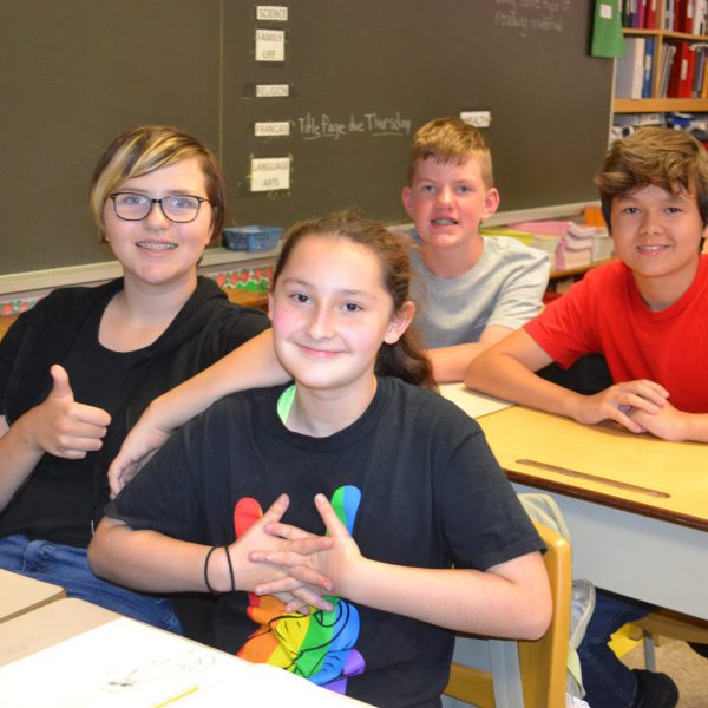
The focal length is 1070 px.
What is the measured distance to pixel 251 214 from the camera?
396 cm

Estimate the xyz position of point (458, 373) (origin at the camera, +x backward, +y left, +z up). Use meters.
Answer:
(-2.54, -0.25, -0.05)

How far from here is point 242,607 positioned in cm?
152

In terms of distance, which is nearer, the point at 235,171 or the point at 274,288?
the point at 274,288

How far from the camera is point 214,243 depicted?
12.6ft

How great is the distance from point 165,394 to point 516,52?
3.96m

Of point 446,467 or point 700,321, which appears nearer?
point 446,467

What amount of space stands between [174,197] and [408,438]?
0.72 metres

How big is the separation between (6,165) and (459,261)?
1.33 meters

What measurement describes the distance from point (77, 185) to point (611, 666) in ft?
6.88

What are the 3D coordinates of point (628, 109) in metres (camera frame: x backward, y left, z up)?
(-6.13, -1.57, 1.40)

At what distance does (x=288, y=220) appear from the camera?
412cm

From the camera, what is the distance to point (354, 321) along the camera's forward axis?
1.51 meters

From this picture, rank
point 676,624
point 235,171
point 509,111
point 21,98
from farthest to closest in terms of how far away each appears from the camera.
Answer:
point 509,111 > point 235,171 > point 21,98 > point 676,624

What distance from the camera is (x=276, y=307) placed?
156cm

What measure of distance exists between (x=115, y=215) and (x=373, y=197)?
8.71 ft

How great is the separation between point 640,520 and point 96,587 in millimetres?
896

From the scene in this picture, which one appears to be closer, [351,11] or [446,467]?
[446,467]

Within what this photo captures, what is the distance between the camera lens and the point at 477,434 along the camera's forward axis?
1479 millimetres

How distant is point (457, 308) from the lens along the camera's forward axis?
9.20ft

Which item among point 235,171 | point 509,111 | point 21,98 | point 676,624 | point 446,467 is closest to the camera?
point 446,467

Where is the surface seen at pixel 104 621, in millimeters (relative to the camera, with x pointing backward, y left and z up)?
(-1260, 293, -314)

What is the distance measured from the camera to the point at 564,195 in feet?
19.0
